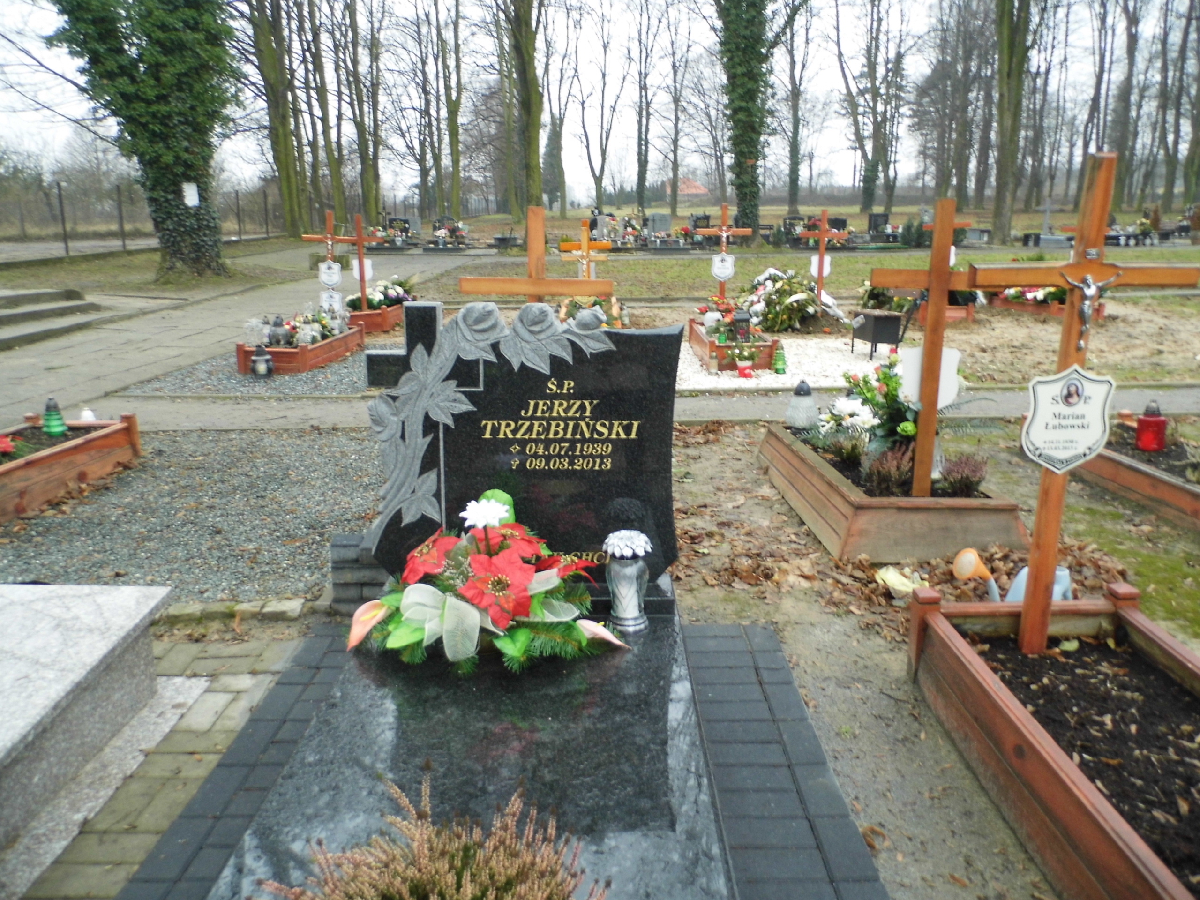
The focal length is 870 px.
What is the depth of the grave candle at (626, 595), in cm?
259.5
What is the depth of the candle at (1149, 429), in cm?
450.0
